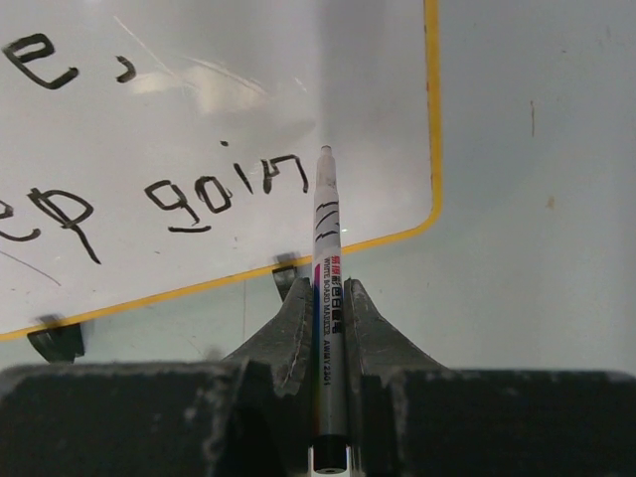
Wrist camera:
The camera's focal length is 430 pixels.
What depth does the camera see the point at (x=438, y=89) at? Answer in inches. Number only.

7.8

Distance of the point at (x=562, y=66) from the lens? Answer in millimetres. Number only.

283

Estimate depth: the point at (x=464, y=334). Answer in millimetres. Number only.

269

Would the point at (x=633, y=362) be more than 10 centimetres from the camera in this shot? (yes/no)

yes

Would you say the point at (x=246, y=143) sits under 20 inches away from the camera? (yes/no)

yes

